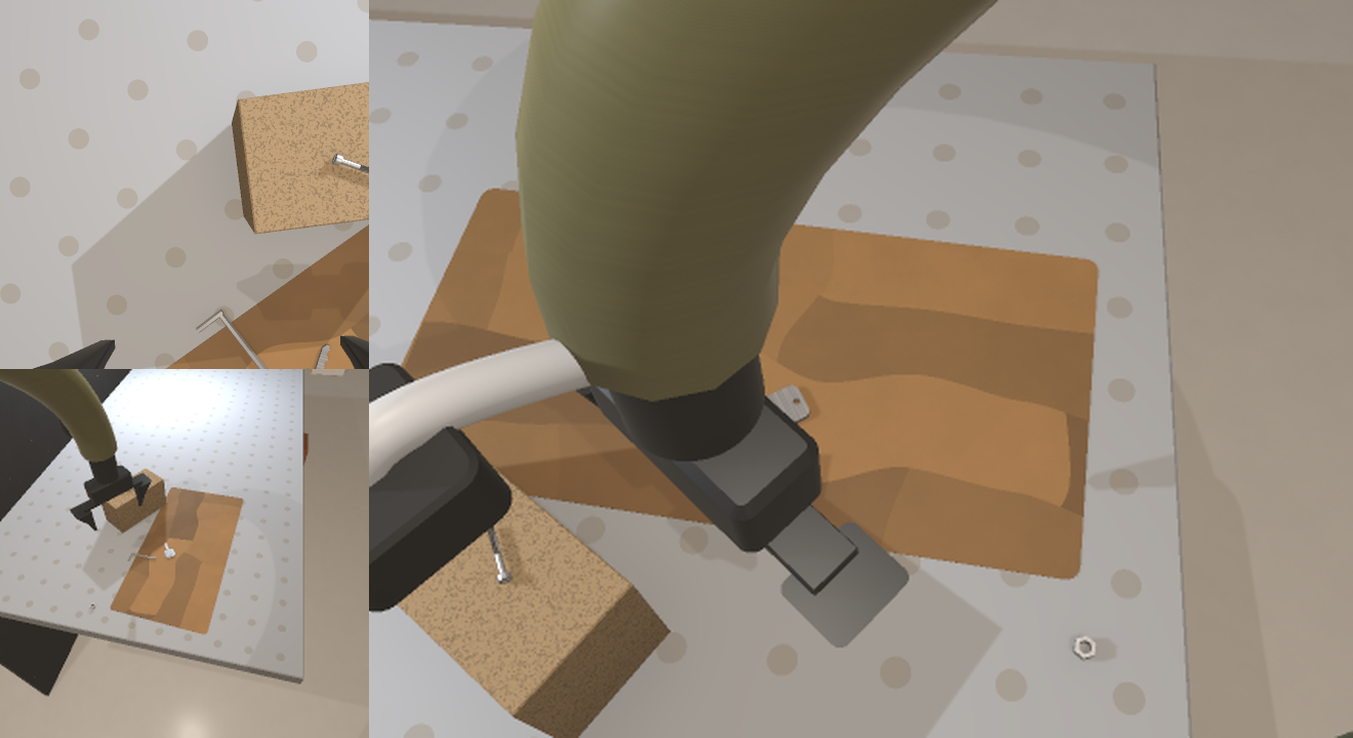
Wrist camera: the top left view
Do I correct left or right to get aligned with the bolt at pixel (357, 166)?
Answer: right
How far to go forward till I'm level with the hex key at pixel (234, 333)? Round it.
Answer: 9 cm
